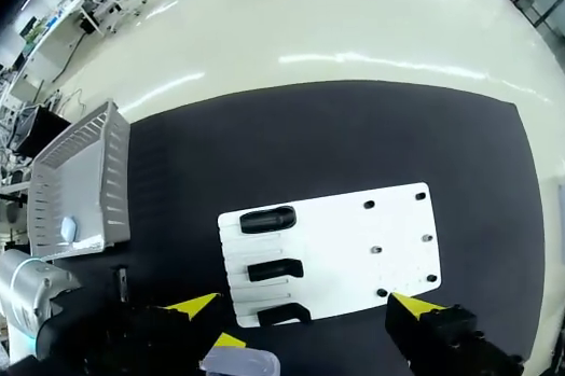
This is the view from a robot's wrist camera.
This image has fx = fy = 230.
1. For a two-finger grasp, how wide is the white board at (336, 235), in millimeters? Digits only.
155
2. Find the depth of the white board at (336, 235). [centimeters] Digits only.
28.9
